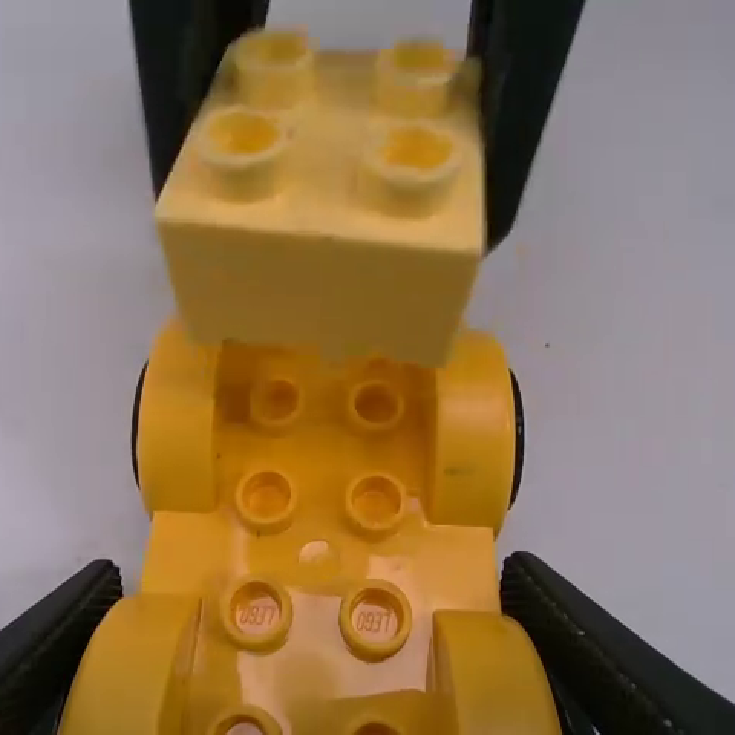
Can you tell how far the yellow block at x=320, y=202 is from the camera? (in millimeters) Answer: Maybe 60 millimeters.
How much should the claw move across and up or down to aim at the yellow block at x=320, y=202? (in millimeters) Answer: Move 1 millimeter right and 62 millimeters up.
